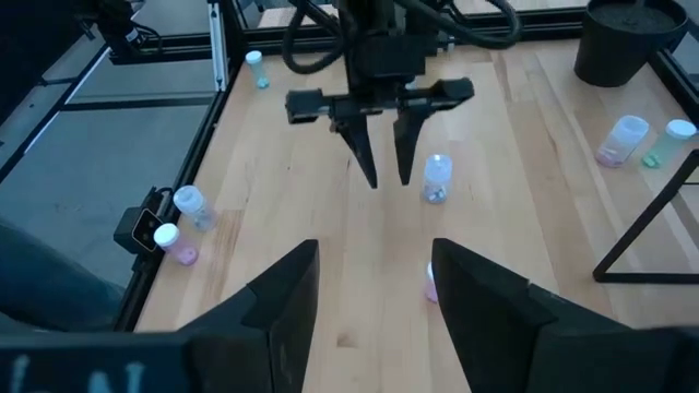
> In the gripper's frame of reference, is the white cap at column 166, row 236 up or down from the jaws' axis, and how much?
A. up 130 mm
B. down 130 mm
B
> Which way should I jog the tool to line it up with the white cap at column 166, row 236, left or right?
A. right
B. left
B
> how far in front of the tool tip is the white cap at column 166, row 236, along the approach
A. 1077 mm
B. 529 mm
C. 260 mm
C
